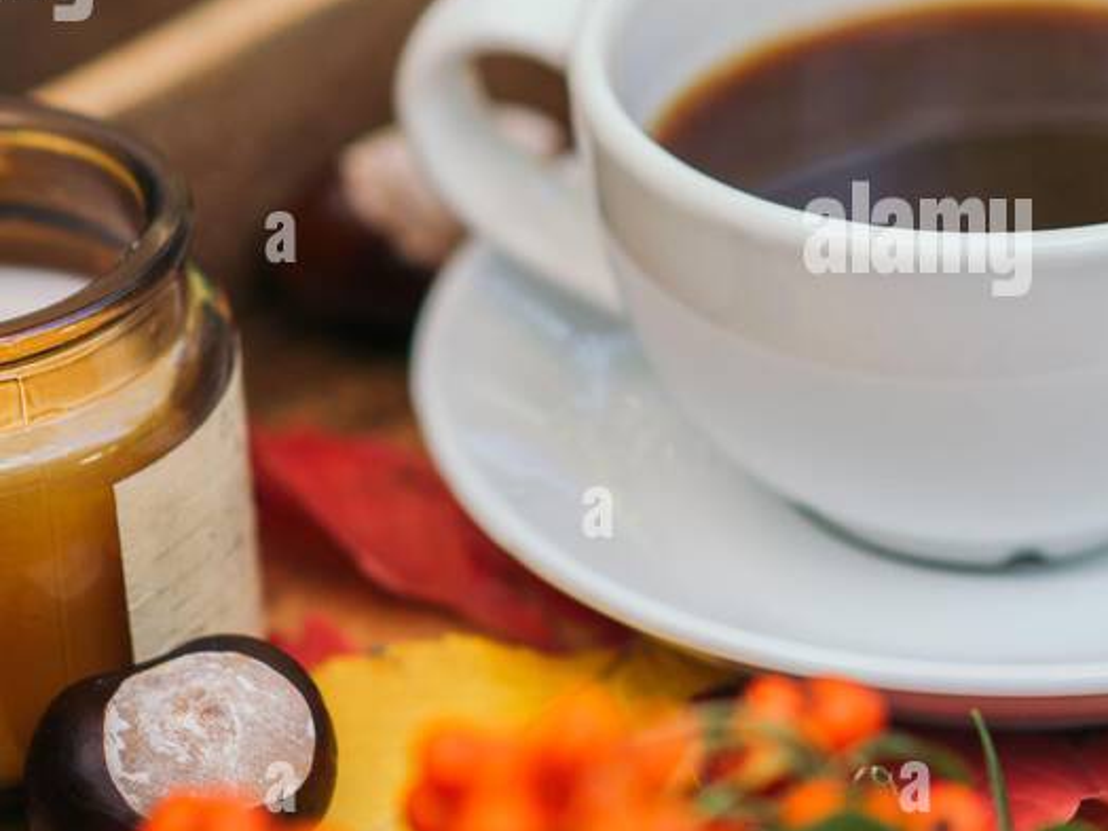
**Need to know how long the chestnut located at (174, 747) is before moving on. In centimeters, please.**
3.6

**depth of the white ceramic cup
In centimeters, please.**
57.4

